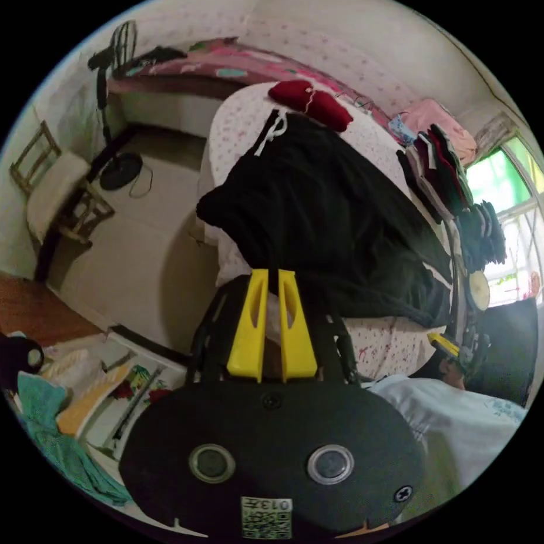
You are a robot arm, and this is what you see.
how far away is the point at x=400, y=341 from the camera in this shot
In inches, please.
11.6 inches
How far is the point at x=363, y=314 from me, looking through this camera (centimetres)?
24.1 centimetres
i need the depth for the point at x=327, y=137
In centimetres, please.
31.3 centimetres
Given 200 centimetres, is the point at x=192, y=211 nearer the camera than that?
Yes
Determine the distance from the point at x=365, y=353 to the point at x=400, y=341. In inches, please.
5.3 inches
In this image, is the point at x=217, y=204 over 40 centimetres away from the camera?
No
